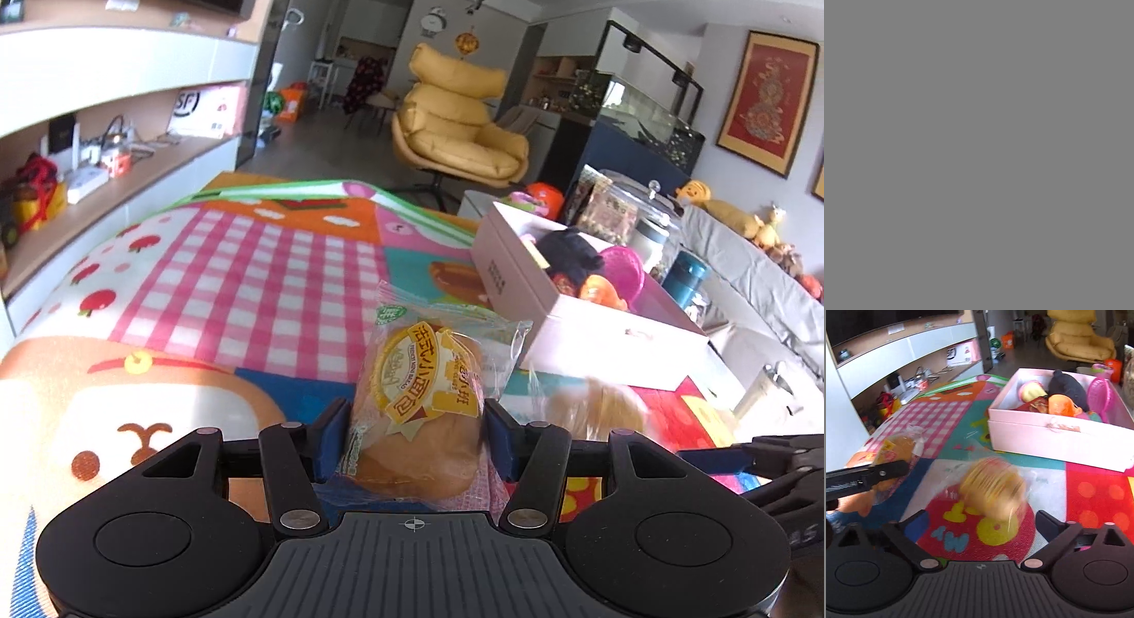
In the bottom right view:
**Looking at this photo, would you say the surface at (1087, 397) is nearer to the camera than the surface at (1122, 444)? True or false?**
False

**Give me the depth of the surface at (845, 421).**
69.0 centimeters

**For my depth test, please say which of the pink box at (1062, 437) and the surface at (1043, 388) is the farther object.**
The surface at (1043, 388)

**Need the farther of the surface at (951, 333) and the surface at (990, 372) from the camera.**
The surface at (990, 372)

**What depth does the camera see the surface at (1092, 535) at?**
7.2 centimeters

